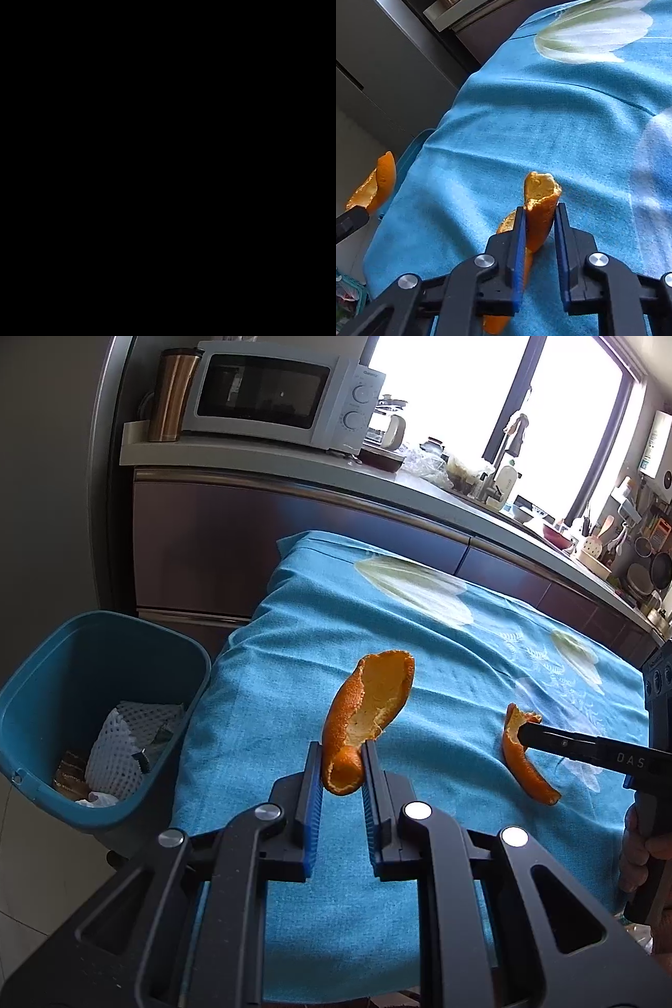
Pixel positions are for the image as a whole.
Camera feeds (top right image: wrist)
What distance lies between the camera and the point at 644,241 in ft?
0.318

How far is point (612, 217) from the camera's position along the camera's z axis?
0.114 metres

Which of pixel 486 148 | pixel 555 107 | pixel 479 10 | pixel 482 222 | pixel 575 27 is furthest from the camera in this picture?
pixel 479 10

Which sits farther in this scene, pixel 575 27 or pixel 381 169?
pixel 575 27

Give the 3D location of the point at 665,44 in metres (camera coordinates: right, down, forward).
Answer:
(0.125, -0.097, 0.148)

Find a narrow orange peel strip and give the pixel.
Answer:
[539,209]

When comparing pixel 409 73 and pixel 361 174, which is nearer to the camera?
pixel 409 73

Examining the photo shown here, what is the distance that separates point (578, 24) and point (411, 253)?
298 millimetres

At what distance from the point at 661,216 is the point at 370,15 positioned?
2.624 feet

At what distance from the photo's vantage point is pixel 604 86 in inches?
6.53

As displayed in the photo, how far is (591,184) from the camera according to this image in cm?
13.1

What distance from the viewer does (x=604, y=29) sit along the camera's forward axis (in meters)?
0.208

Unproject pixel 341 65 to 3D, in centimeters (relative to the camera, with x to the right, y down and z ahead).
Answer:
(-72.3, -41.7, 83.8)

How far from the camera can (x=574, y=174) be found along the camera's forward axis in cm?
14.2

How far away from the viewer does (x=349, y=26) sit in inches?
23.90

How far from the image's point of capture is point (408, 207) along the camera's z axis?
0.246m

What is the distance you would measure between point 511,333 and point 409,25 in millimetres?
737

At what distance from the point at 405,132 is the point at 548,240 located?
1143 mm
